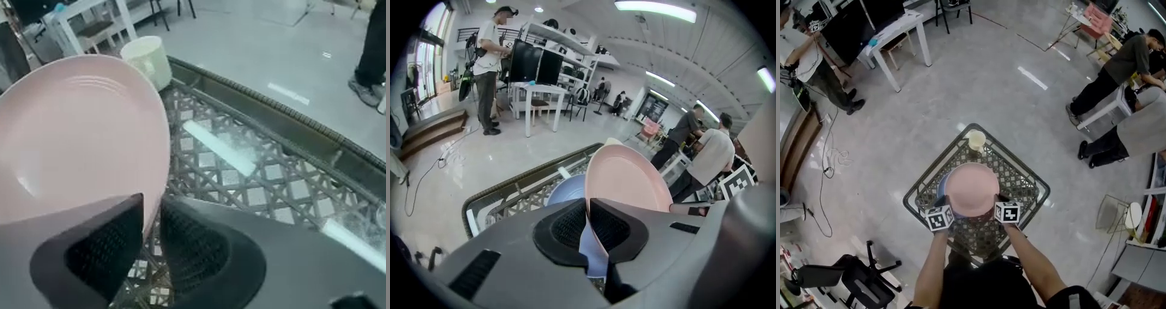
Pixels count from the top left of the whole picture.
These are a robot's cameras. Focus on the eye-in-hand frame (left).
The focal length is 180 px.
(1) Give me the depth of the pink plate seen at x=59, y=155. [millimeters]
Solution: The pink plate seen at x=59, y=155 sits about 141 millimeters away.
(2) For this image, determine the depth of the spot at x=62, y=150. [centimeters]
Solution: It's 14.2 centimeters away.
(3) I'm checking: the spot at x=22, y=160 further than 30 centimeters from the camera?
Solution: No
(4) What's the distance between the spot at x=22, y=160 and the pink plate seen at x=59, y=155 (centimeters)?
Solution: The distance is about 4.7 centimeters.
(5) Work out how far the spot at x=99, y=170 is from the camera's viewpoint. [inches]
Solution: 5.5 inches.
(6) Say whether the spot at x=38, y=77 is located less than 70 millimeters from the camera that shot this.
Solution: No
